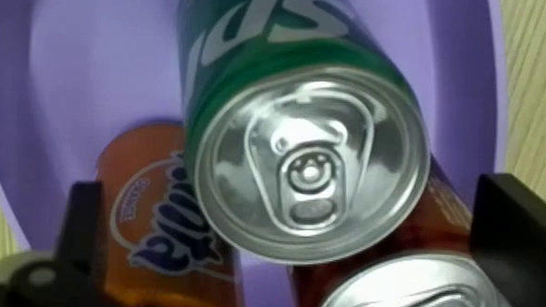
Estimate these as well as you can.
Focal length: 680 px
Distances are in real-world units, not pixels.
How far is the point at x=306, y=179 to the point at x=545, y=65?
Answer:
15.9 centimetres
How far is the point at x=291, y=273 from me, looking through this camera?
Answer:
20.3 centimetres
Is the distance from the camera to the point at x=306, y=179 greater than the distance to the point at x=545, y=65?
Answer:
nope
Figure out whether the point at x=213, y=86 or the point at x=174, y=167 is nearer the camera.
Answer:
the point at x=213, y=86
